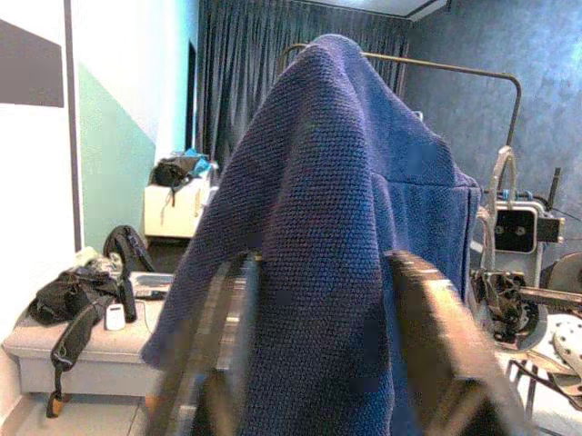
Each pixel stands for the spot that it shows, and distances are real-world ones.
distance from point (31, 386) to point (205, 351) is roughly 127.3 centimetres
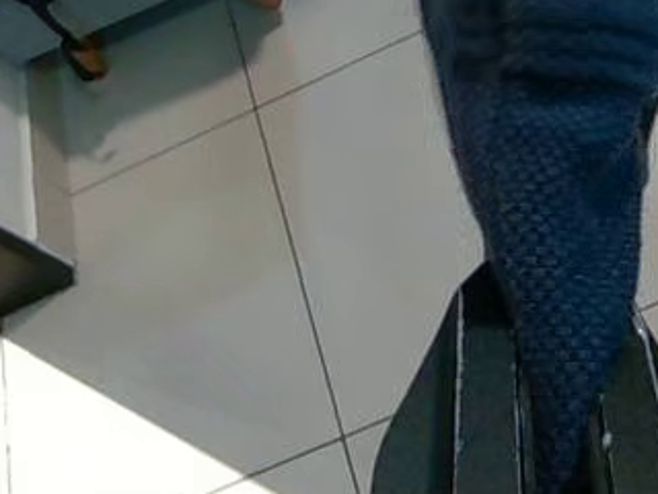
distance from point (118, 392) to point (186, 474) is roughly 15.3 centimetres
